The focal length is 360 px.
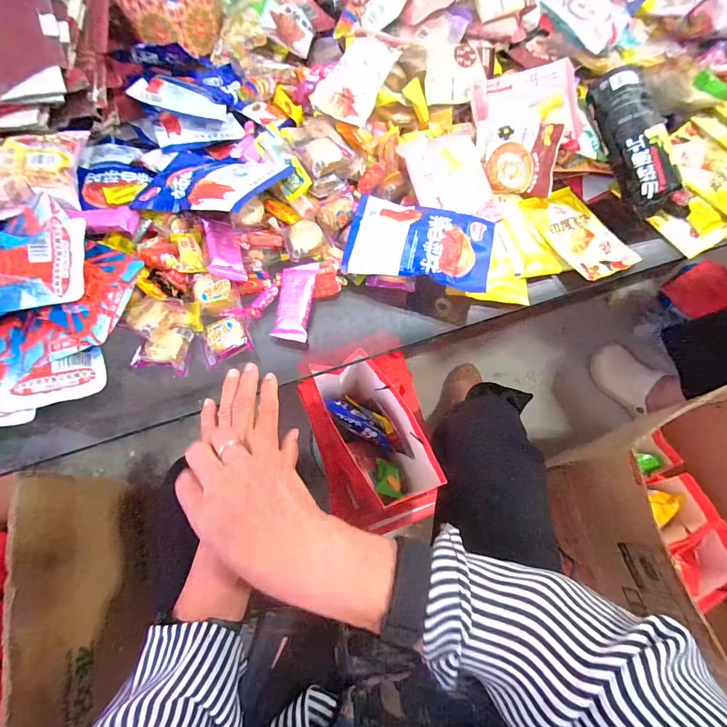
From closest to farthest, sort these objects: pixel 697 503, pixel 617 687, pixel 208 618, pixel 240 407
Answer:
pixel 617 687 < pixel 208 618 < pixel 240 407 < pixel 697 503

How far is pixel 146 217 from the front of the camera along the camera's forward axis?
0.444 meters

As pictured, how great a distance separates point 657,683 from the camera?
20.0 centimetres

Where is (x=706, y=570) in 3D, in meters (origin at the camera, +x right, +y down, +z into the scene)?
(0.536, 0.323, 0.566)

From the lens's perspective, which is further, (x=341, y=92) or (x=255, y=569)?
(x=341, y=92)

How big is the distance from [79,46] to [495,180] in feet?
1.952

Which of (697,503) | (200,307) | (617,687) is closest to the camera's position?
(617,687)

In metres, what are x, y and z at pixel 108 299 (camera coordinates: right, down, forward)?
(-0.271, -0.068, 0.385)

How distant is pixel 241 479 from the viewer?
264 mm

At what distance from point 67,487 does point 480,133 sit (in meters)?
0.730

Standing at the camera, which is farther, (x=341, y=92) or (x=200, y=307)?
(x=341, y=92)

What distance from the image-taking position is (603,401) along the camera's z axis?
2.938 ft

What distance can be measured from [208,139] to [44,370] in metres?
0.363

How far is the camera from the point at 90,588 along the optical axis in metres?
0.481

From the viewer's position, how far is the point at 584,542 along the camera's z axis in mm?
559

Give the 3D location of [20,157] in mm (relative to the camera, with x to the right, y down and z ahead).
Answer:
(-398, -238, 419)

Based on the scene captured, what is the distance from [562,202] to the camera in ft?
1.700

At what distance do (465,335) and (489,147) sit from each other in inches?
22.50

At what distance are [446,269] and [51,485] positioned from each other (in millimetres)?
558

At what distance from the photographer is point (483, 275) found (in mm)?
433

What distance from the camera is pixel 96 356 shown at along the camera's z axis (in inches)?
15.80

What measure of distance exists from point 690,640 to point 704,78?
26.12 inches

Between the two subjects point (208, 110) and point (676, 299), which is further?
point (676, 299)
